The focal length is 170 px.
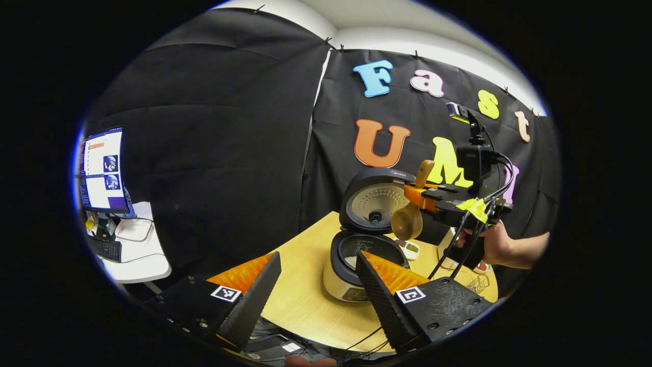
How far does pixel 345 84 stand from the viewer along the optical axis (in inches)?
33.80

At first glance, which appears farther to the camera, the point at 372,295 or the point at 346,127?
the point at 346,127

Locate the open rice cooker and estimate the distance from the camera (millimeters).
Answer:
[344, 277], 306 millimeters

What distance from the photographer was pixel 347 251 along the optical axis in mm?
469

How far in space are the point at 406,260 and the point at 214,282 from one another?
0.437 metres

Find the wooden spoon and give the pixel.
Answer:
(407, 220)

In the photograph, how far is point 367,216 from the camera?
17.99 inches

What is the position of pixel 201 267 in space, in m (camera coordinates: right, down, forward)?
(-0.737, 0.559, 0.638)

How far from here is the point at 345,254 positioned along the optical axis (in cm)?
47.0

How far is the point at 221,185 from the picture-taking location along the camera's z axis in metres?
0.669

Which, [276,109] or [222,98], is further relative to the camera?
[276,109]

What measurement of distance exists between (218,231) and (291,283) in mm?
592

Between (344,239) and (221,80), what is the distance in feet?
2.806

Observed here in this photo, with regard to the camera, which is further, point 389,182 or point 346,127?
point 346,127

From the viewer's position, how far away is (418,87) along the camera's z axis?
2.276 ft

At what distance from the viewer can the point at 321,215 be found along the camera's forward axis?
1075mm

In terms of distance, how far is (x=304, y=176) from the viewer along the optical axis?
106.5 cm

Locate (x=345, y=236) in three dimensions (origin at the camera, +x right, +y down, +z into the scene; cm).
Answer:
(6.2, 16.9, 45.4)

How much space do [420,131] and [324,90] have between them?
26.15 inches
